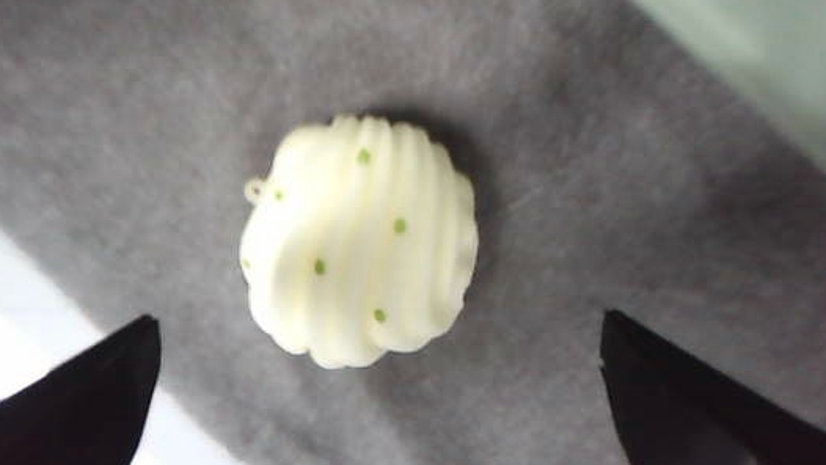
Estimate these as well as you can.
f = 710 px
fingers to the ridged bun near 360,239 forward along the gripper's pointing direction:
3.0 centimetres.
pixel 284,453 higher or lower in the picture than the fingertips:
Lower.
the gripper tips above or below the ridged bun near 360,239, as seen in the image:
Below.
